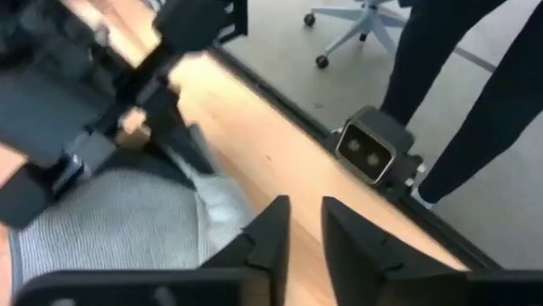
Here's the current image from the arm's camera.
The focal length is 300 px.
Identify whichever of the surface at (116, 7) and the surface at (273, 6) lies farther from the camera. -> The surface at (273, 6)
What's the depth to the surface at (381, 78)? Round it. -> Roughly 139 cm
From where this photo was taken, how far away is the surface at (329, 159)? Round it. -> Roughly 26 cm
